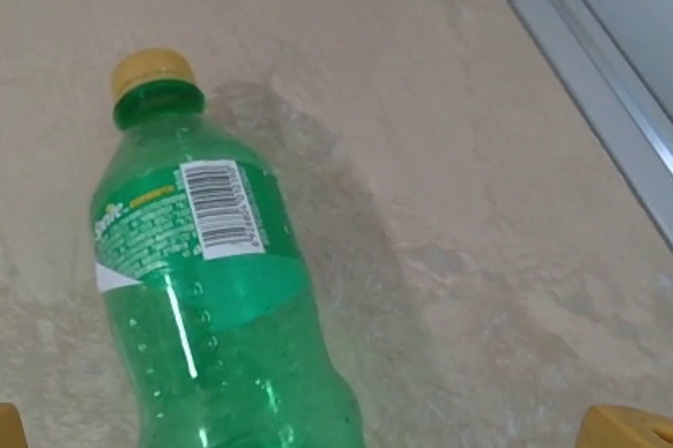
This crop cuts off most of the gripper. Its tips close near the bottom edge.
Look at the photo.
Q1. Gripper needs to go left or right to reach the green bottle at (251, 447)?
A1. left

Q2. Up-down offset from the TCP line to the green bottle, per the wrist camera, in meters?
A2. down: 0.049 meters

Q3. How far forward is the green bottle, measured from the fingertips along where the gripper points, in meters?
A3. around 0.042 meters

